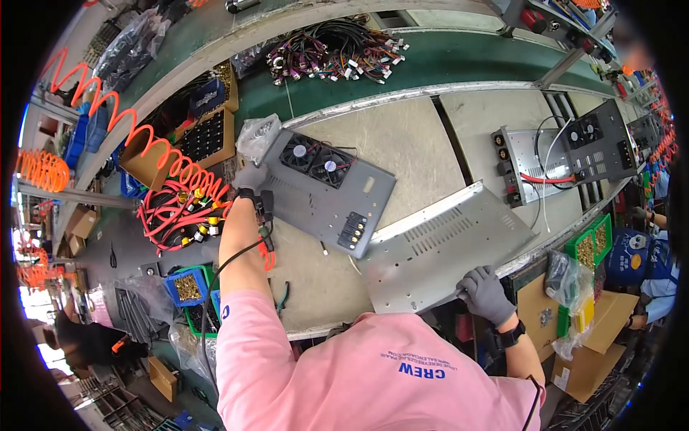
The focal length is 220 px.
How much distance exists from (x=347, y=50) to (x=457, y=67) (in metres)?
0.422

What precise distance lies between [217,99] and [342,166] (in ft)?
1.632

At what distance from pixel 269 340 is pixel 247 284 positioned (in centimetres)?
8.7

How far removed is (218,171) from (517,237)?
921mm

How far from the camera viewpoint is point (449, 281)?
0.431 m

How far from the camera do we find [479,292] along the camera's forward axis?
1.142 feet

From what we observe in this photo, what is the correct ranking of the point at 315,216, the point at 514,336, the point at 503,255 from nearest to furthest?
the point at 514,336, the point at 503,255, the point at 315,216

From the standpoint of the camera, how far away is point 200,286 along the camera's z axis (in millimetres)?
523

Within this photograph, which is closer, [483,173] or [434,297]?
[434,297]

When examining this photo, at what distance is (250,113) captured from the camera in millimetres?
664

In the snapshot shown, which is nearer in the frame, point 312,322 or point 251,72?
point 312,322

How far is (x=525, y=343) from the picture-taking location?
26.8 centimetres

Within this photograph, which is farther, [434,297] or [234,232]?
[434,297]

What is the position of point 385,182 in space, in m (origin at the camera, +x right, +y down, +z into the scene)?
(0.100, -0.082, 0.601)

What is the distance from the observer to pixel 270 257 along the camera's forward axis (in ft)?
1.957

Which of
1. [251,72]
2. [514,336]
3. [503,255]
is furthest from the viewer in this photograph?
[251,72]

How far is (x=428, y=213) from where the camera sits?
0.592 m

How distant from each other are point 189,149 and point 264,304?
0.672 meters

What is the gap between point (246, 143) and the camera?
59.1 centimetres

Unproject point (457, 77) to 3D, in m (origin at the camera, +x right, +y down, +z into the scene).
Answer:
(0.399, -0.497, 0.634)

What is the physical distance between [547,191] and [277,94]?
1062mm

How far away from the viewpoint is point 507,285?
0.574m

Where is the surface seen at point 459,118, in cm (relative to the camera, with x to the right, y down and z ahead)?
(36.6, -31.2, 62.0)
